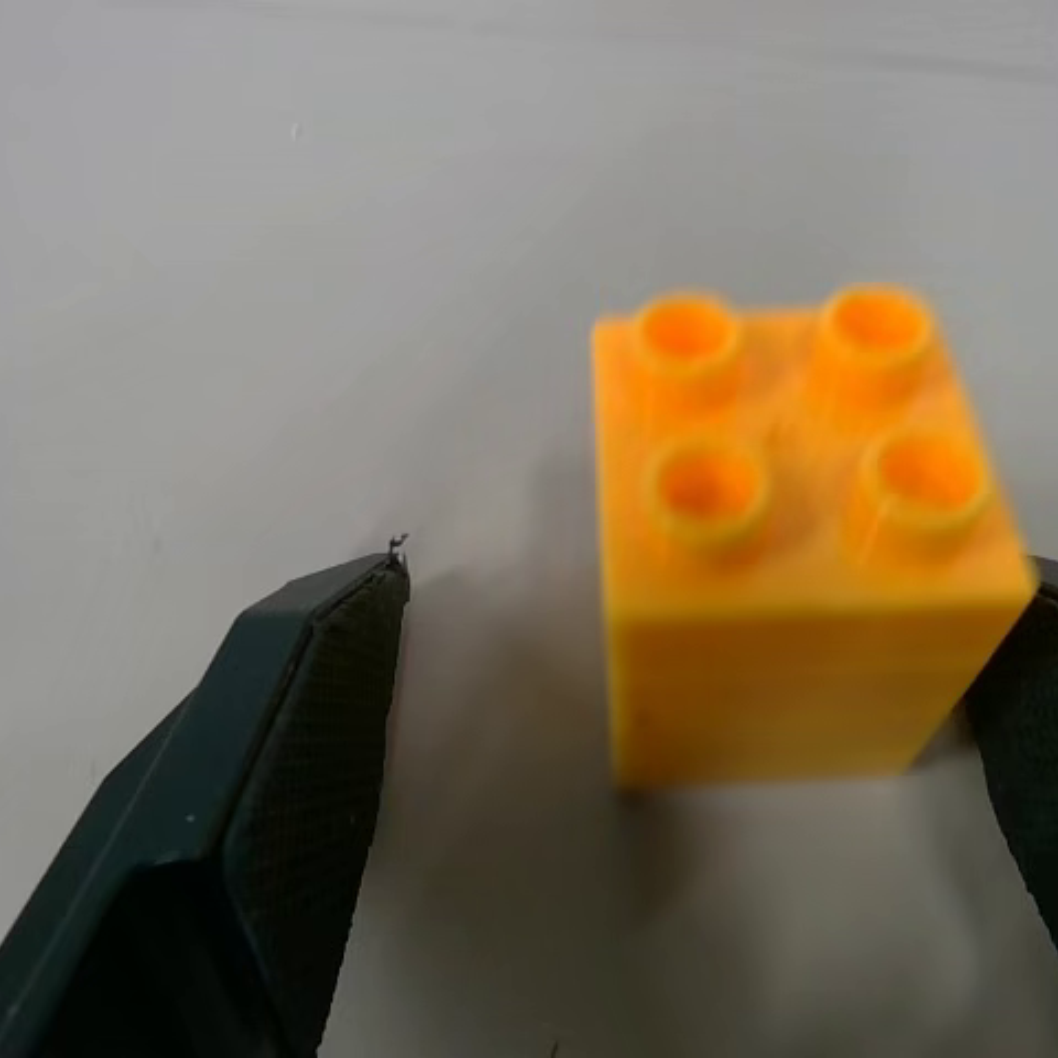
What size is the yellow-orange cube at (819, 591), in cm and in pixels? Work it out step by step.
True span ≈ 4.7 cm
Opposite edges: (804, 309), (829, 775)
Span in pixels = √((829 - 804)² + (775 - 309)²) = 467 px
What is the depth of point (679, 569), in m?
0.069
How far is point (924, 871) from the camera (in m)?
0.087
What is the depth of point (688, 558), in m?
0.069
